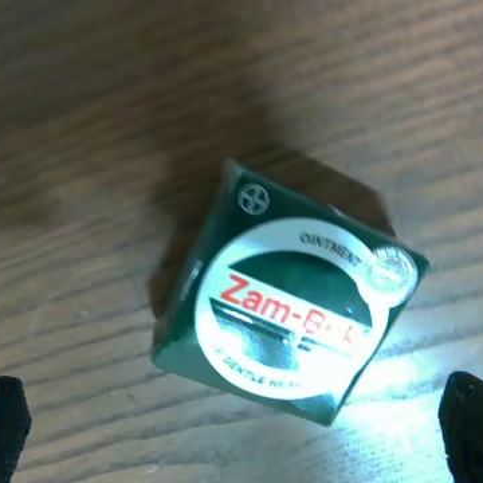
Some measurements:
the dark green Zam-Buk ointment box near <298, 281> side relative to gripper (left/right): right
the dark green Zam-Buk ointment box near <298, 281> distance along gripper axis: 34mm
